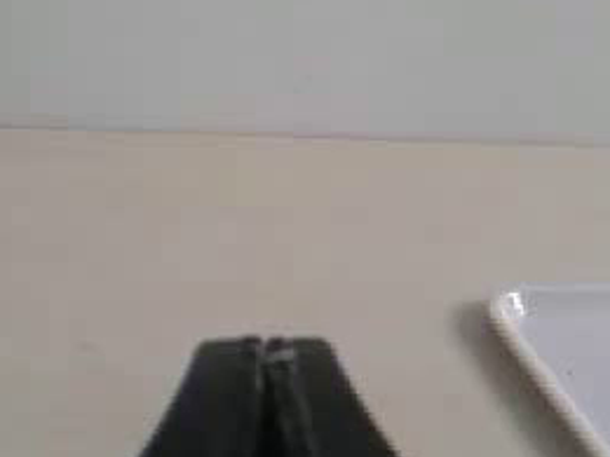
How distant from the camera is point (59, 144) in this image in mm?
694

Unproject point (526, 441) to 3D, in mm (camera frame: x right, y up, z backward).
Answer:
(92, -89, -502)

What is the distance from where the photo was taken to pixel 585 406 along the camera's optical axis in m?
0.530

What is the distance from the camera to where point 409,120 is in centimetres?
77.8

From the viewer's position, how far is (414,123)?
780mm

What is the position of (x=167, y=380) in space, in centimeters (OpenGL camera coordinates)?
(-5.9, -6.5, -49.9)

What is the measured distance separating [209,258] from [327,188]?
0.402 feet

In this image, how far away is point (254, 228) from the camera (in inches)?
25.03

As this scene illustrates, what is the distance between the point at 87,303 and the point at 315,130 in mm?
265

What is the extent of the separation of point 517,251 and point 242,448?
0.576 meters

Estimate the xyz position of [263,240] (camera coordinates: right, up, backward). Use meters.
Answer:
(-0.022, -0.006, -0.624)

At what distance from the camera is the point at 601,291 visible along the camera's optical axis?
2.017ft

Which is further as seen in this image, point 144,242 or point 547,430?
point 144,242

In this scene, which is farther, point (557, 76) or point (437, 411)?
point (557, 76)

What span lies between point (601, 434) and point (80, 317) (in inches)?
9.23

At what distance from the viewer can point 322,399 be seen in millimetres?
102

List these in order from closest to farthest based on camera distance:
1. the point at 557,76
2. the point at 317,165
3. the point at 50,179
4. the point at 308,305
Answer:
the point at 308,305
the point at 50,179
the point at 317,165
the point at 557,76

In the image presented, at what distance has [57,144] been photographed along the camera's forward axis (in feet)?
2.274

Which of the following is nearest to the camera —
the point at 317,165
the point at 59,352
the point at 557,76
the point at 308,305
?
the point at 59,352

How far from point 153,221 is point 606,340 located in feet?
0.786

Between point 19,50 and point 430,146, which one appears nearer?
point 19,50

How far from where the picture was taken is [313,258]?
0.614 metres

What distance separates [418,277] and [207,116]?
19.9 centimetres
